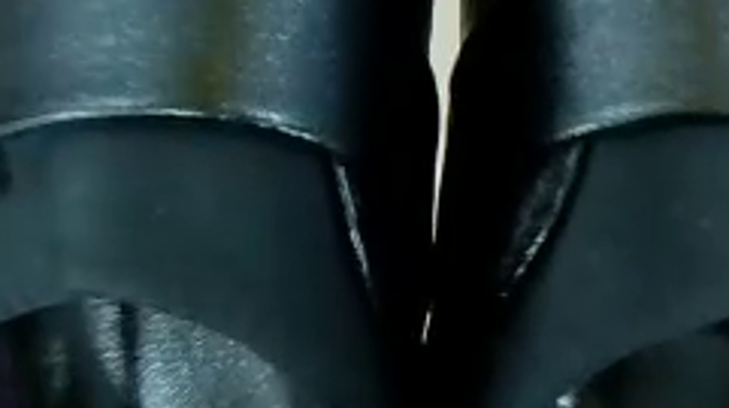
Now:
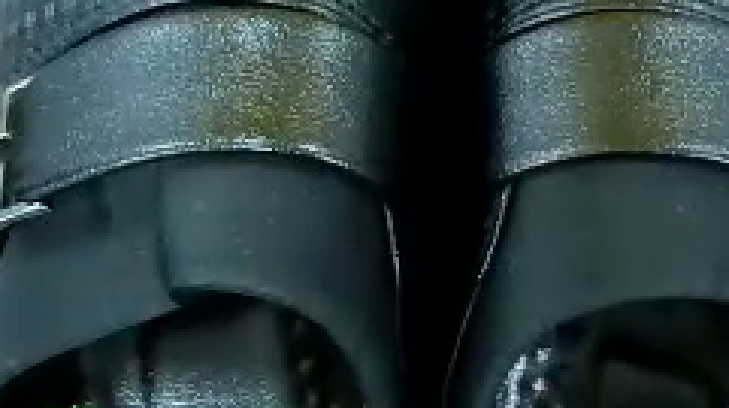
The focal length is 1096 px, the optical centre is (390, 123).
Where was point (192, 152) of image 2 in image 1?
moved
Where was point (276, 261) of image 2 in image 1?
moved
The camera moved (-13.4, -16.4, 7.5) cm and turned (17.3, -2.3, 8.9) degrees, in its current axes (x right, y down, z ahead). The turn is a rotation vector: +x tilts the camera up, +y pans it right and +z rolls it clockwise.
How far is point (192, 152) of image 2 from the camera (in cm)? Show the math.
In image 1: it moved, so can't triangulate
Depth by eye: about 11.8 cm
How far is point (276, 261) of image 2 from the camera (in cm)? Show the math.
In image 1: it moved, so can't triangulate
Depth by eye: about 11.4 cm
